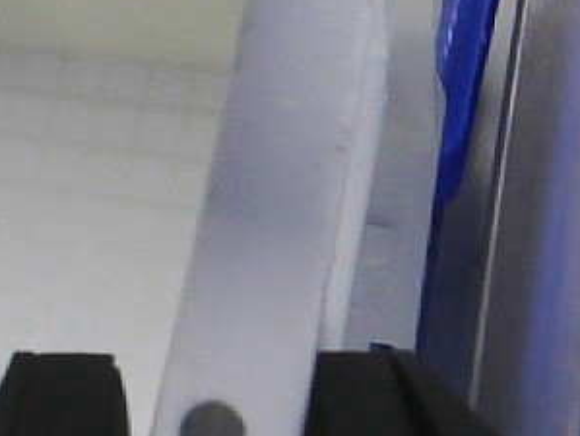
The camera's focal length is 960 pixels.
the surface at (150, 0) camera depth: 30cm
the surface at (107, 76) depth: 35cm
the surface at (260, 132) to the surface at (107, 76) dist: 25cm
